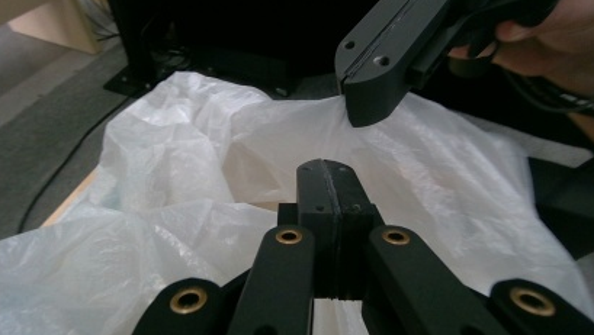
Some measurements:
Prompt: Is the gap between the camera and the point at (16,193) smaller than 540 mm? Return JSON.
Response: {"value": false}

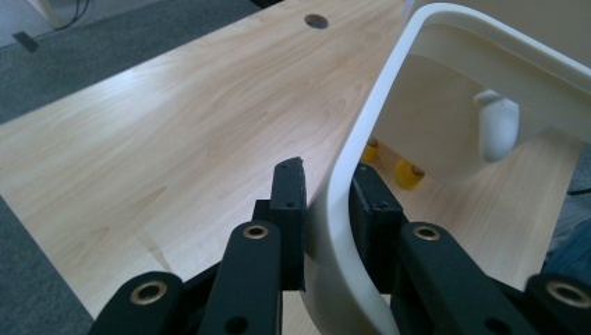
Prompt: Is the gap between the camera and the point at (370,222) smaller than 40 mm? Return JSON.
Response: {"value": false}

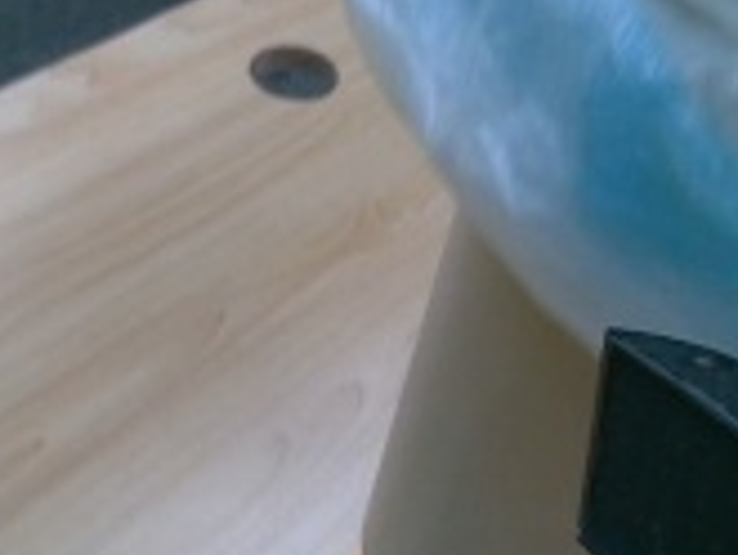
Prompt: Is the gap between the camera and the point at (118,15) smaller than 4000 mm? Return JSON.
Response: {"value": true}

